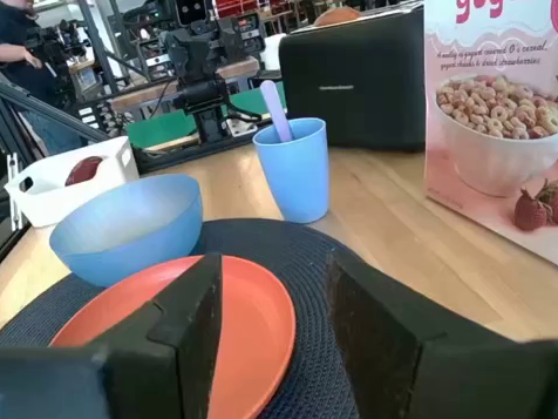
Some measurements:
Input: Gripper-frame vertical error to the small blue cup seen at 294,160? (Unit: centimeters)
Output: Shift 3.4 cm down.
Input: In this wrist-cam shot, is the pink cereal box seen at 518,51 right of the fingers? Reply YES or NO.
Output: YES
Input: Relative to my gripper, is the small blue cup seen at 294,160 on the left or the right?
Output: Right for the small blue cup seen at 294,160.
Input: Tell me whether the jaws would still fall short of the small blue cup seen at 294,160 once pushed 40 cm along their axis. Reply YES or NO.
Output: NO
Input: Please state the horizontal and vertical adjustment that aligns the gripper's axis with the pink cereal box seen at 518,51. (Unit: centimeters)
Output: It's 18.5 cm right and 6.6 cm up.
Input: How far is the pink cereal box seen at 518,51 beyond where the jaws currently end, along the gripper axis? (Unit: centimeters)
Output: It's 18.2 cm.
